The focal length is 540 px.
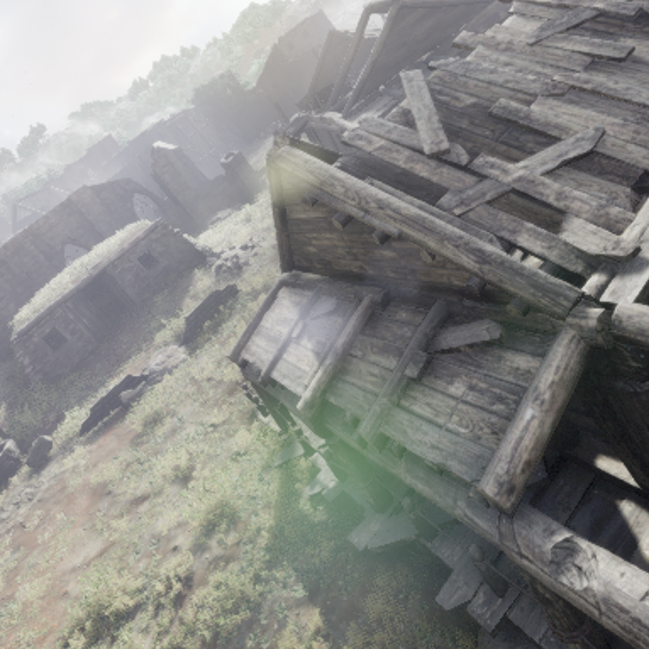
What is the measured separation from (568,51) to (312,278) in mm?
6726

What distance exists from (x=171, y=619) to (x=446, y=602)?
5.95 meters

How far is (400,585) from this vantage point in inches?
387

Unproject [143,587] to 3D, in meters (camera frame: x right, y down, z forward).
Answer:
(-4.07, 5.70, 12.89)

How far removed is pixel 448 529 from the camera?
9613mm

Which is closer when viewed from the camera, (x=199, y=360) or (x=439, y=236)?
(x=439, y=236)

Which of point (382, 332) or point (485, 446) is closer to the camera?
point (485, 446)

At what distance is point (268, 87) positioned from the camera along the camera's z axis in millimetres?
70413

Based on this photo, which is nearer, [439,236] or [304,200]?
[439,236]

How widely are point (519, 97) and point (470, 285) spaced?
12.4 ft

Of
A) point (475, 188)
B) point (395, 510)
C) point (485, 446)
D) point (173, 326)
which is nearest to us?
point (485, 446)

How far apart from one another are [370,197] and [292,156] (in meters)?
1.75

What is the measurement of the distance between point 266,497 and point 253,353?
3329 millimetres

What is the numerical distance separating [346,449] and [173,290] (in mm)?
17498

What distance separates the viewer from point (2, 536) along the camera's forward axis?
17879 millimetres

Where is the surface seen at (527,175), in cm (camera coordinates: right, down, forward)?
(288, -216, 767)

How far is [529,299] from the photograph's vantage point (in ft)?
22.1

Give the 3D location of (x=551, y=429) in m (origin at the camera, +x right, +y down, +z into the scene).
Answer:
(2.44, 1.08, 6.28)

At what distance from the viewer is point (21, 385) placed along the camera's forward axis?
81.3ft

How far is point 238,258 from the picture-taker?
24280mm

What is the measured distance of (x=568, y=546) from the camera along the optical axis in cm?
569

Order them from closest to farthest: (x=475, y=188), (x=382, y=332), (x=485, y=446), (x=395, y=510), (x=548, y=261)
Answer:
(x=485, y=446), (x=548, y=261), (x=475, y=188), (x=382, y=332), (x=395, y=510)

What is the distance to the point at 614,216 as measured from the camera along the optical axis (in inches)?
280
